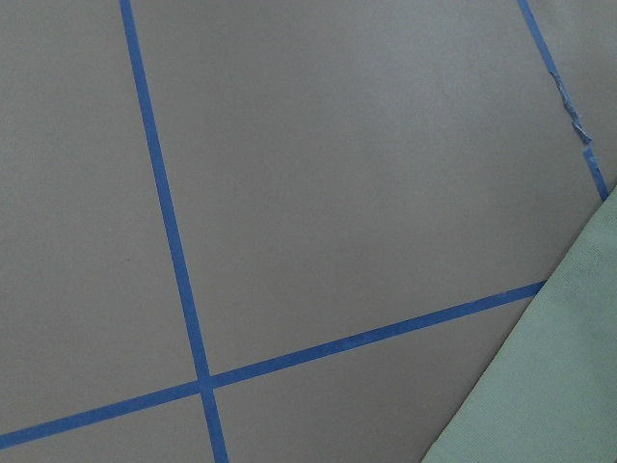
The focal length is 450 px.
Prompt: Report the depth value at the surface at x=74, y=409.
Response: Roughly 13.5in.

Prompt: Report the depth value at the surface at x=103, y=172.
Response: Roughly 15.2in.

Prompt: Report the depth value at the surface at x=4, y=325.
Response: Roughly 13.8in.

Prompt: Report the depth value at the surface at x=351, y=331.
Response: Roughly 14.8in.

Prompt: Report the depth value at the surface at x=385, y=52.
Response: Roughly 17.3in.

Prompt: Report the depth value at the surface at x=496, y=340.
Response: Roughly 15.2in.

